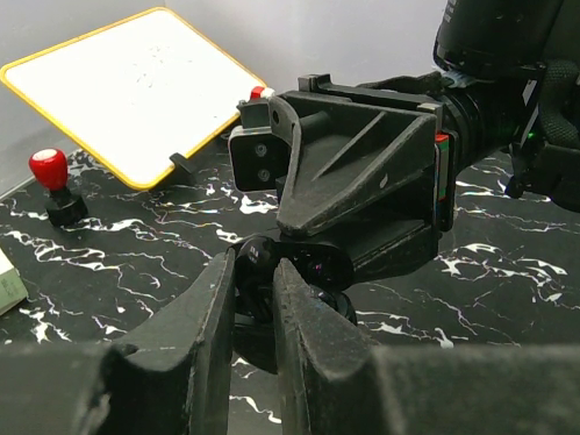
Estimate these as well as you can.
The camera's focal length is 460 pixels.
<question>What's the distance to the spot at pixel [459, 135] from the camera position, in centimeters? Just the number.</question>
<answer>24.8</answer>
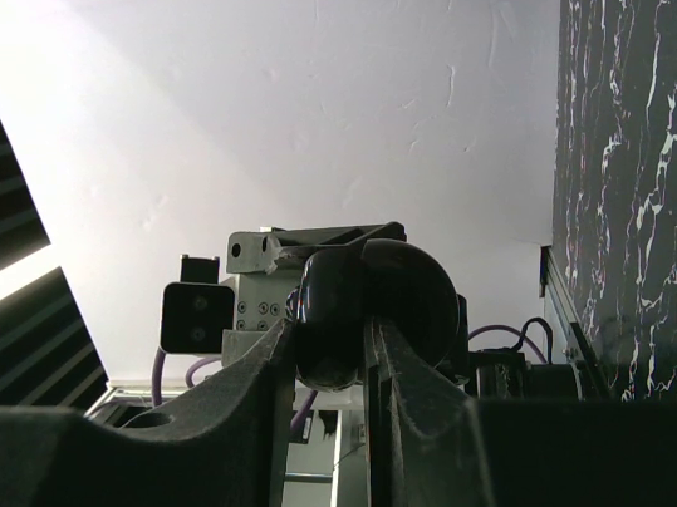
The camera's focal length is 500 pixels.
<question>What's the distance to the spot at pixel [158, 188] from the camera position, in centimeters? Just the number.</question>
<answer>87.9</answer>
